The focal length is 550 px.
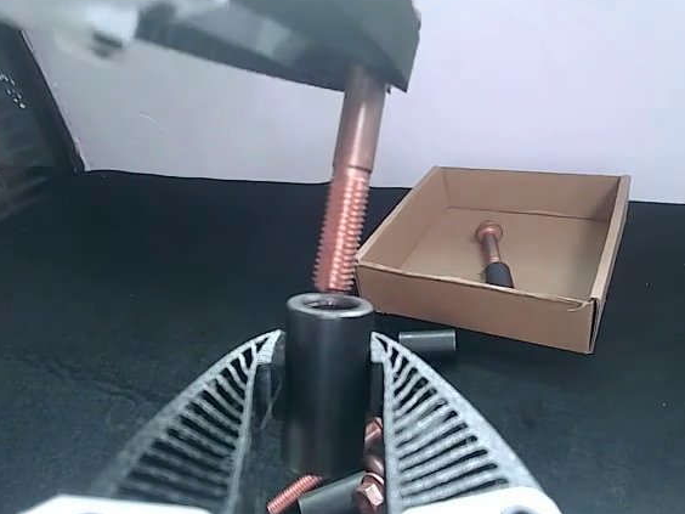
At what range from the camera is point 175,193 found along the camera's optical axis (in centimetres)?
62.6

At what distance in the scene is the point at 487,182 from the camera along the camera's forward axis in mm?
458

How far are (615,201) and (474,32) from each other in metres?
0.168

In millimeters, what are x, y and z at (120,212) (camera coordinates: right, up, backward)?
(-244, 49, -613)

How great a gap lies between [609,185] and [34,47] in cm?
67.1

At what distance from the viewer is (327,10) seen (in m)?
0.096

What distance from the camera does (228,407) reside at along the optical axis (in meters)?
0.102

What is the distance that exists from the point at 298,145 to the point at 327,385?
1.572ft

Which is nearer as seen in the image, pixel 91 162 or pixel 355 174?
pixel 355 174

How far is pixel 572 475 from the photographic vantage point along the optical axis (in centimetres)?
25.3

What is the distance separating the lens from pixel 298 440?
0.402ft

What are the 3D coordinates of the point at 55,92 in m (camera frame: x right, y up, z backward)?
(-0.366, 0.209, -0.714)

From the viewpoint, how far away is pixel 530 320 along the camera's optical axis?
12.34 inches

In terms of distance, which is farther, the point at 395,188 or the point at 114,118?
the point at 114,118

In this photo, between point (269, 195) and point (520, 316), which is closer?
point (520, 316)

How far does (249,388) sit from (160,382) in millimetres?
279

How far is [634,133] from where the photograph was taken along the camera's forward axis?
1.351 ft
